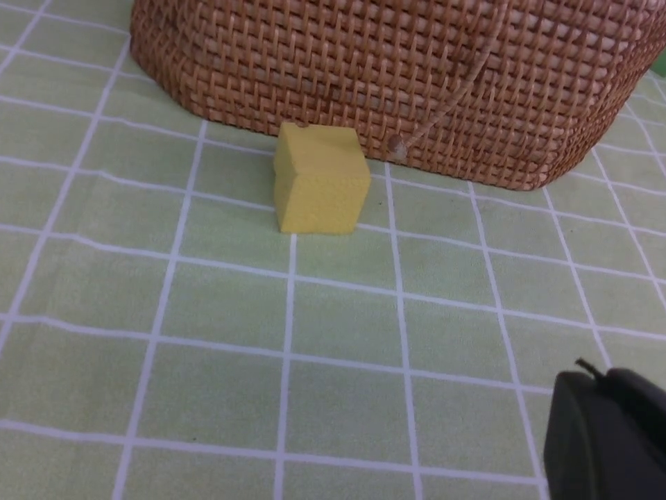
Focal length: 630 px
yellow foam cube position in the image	(320, 179)
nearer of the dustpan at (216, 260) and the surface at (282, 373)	Dustpan not visible
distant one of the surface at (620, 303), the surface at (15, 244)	The surface at (620, 303)
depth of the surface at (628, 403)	9.9cm
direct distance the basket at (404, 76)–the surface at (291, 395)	15.6cm
